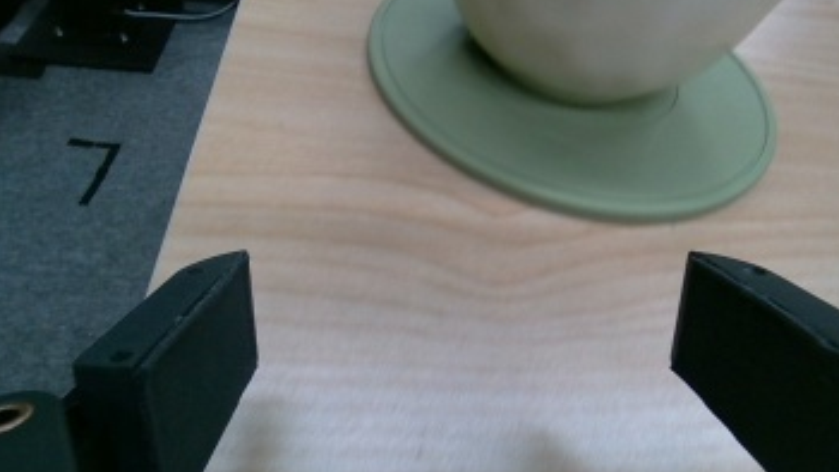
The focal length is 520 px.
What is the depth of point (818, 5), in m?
0.274
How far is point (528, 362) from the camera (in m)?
0.127
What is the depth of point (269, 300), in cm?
12.8
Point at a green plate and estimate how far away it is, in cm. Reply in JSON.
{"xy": [650, 159], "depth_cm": 17.3}
